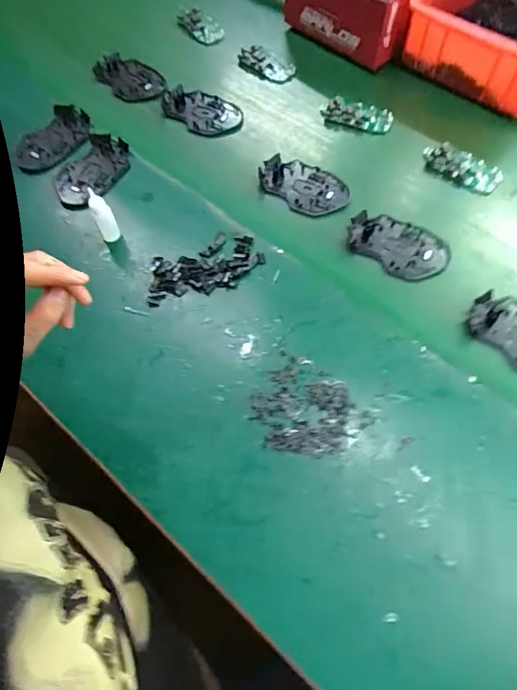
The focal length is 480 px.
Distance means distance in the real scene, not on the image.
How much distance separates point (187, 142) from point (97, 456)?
45.4 centimetres

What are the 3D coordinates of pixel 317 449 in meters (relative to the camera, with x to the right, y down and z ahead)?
(0.055, 0.097, 0.444)

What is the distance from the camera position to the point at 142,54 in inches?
32.37

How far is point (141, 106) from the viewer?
2.310 ft

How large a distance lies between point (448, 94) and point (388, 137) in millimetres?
133

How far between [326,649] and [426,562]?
0.110m

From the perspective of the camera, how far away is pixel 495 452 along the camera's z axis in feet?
1.452

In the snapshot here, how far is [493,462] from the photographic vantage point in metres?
0.439

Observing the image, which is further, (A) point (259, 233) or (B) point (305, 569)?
(A) point (259, 233)

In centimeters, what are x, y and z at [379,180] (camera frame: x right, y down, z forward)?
(15.8, -21.5, 62.0)

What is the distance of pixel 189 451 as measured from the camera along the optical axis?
459 millimetres

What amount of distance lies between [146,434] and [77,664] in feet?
0.723

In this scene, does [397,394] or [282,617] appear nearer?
[282,617]

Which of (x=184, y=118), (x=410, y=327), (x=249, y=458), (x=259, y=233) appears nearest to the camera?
(x=249, y=458)

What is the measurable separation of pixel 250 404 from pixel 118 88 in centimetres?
54.7

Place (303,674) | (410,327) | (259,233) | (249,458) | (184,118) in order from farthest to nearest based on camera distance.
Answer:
1. (184,118)
2. (259,233)
3. (410,327)
4. (249,458)
5. (303,674)

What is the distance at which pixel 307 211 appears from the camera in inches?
23.15

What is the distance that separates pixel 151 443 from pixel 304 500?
0.156 meters

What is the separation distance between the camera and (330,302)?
1.722ft

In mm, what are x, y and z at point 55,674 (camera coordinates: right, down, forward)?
(-108, 175, 253)

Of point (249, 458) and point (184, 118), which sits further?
point (184, 118)

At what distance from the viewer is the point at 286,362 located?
487 millimetres

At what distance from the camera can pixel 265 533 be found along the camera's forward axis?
42.0 centimetres
